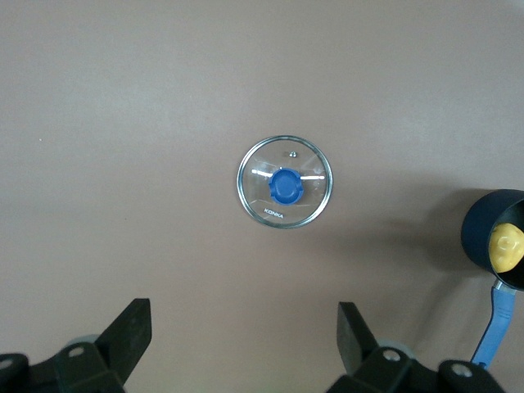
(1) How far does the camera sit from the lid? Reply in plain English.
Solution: Measured from the camera, the lid is 0.529 m away.
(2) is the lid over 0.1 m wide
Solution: yes
